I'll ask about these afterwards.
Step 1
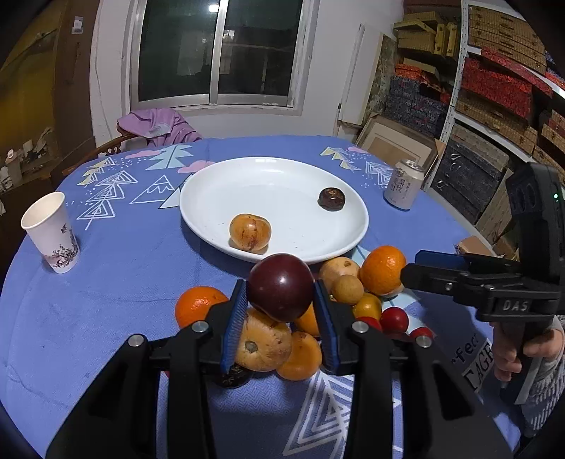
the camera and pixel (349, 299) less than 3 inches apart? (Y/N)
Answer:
N
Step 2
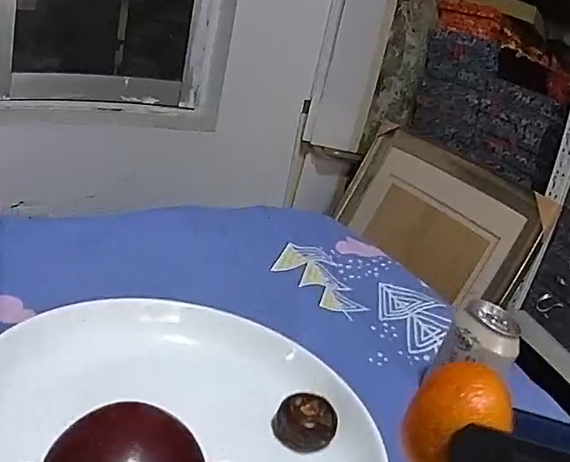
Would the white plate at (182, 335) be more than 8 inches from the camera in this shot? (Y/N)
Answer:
Y
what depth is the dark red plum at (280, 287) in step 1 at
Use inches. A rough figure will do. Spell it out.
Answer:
four inches
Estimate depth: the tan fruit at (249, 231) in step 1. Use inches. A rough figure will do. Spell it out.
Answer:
eight inches
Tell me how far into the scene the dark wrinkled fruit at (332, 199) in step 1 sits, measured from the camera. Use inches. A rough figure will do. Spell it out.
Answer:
twelve inches
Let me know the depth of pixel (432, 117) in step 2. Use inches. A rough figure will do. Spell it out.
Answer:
sixty-six inches
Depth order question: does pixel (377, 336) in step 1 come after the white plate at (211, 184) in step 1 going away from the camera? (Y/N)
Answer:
N
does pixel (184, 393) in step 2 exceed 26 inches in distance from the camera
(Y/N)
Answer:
N
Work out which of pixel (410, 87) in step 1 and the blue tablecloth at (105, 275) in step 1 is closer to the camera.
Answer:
the blue tablecloth at (105, 275) in step 1
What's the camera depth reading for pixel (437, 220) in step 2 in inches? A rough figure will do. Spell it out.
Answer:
fifty-six inches
